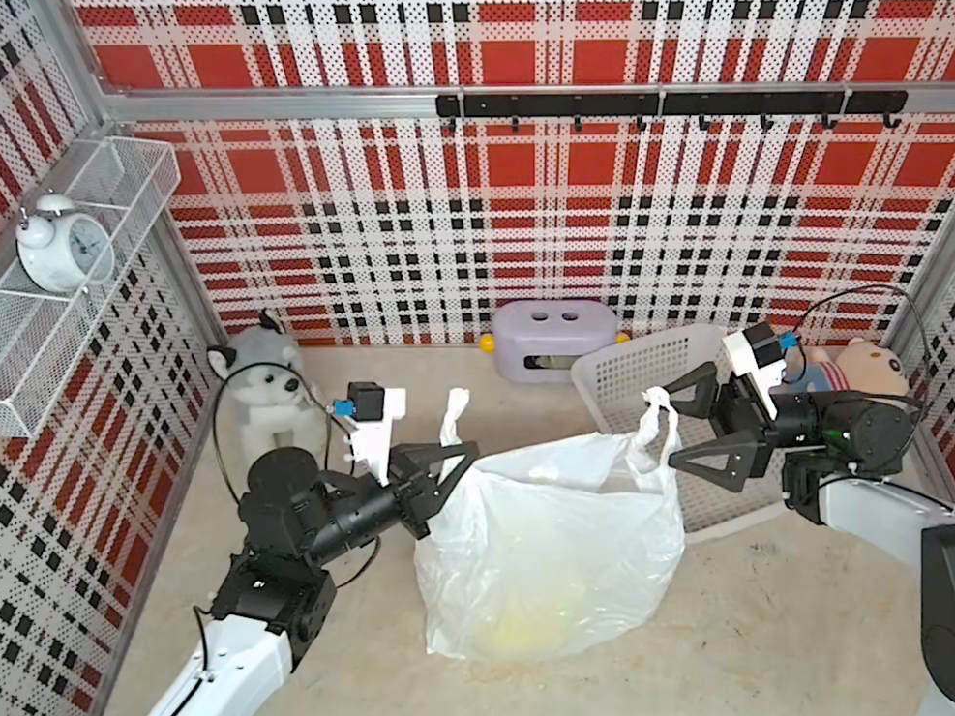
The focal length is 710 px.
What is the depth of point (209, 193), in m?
1.033
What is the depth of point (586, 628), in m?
0.874
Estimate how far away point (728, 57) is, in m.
0.892
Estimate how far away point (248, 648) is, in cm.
53.3
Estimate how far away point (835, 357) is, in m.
1.141
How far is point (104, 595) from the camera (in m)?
0.933
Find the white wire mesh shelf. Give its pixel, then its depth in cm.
(69, 263), 71.2 cm
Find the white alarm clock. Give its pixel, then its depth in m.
(60, 249), 0.709 m
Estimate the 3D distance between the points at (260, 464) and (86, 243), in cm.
37.1
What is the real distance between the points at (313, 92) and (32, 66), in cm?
31.0
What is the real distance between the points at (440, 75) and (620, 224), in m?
0.351
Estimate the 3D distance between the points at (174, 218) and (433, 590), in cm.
69.4
